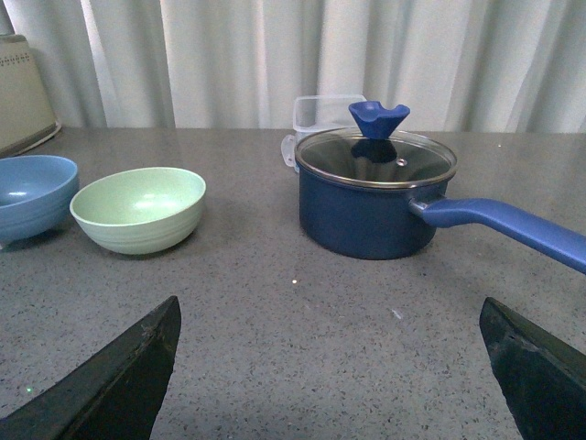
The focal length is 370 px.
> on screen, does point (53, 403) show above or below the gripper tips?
Below.
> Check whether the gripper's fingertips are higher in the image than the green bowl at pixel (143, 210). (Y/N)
N.
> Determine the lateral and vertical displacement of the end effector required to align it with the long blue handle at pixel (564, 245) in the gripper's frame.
166 mm to the right and 58 mm down.
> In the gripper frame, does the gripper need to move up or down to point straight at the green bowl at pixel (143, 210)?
Down.
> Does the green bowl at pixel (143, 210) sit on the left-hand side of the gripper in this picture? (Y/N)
Y.
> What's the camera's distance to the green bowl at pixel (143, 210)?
About 441 mm.
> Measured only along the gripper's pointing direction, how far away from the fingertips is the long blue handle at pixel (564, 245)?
About 119 mm.
